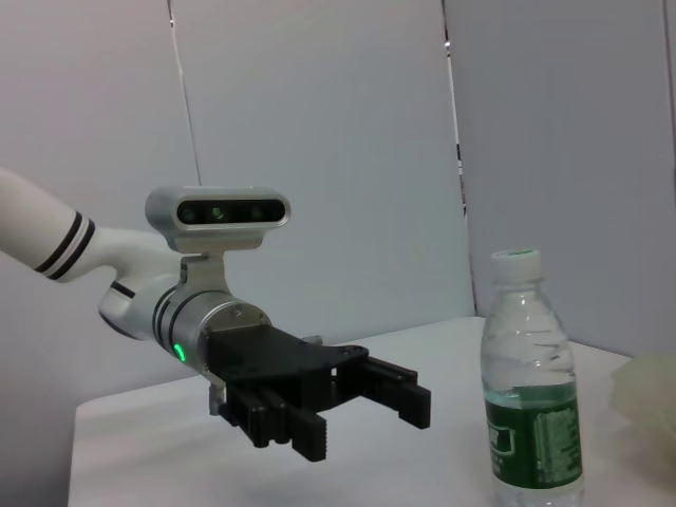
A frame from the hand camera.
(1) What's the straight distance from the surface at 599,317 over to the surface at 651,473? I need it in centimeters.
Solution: about 31.9cm
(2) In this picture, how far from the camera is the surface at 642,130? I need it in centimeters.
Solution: about 66.1cm
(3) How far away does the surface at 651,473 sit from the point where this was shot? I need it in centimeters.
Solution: about 47.3cm
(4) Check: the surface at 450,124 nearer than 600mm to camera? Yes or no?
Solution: no
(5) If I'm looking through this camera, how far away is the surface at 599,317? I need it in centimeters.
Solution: about 77.0cm
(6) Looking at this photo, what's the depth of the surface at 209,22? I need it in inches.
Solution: about 34.3in
